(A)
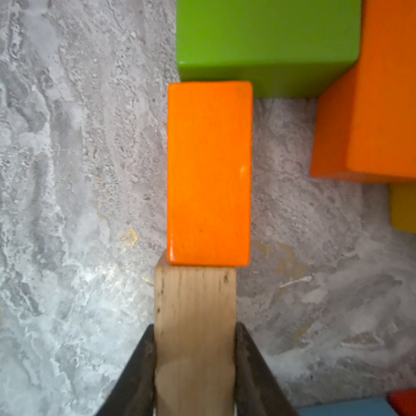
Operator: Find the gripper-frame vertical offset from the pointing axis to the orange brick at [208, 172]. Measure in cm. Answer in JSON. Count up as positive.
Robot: {"up_cm": 6.1}
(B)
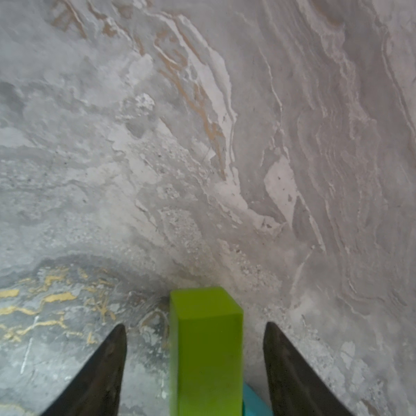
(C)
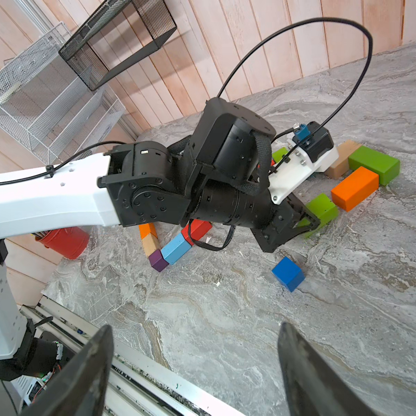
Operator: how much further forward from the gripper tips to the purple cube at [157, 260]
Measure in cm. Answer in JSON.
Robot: {"answer_cm": 32.2}
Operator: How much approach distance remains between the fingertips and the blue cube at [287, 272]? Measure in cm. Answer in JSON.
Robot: {"answer_cm": 19.6}
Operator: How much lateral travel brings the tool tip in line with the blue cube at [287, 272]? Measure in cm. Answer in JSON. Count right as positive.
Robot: {"right_cm": 12.7}
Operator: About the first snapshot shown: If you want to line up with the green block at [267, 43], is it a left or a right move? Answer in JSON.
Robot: {"answer": "right"}
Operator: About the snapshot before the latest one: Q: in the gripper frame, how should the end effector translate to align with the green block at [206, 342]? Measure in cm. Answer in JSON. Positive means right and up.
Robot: {"right_cm": 0.3, "up_cm": -0.3}
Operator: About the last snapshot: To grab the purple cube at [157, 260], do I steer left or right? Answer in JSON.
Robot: {"answer": "left"}
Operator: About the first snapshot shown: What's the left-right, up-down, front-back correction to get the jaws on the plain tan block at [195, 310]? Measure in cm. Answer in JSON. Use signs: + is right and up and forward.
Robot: {"right_cm": -0.2, "up_cm": 2.1, "forward_cm": -0.6}
